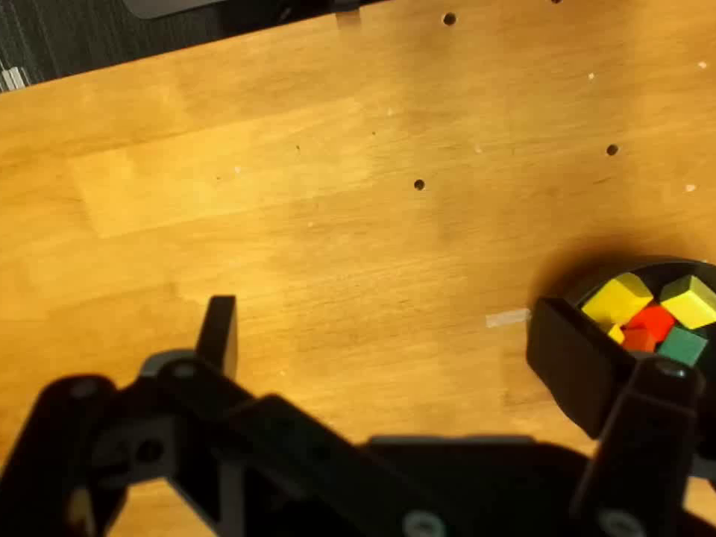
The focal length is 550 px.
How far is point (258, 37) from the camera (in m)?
0.45
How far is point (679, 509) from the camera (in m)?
0.07
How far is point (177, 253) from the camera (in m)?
0.53
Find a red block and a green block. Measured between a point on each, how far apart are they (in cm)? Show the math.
Red block: pixel (655, 319), depth ≈ 48.6 cm
Green block: pixel (681, 347), depth ≈ 48.7 cm
Offset across the image ≈ 3.5 cm
Depth offset = 48.7 − 48.6 = 0.1 cm
Distance = √(offset across the image² + depth offset²) = √(3.5² + 0.1²) = 3.5 cm
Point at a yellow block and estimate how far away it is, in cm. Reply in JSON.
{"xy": [691, 300], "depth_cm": 45.6}
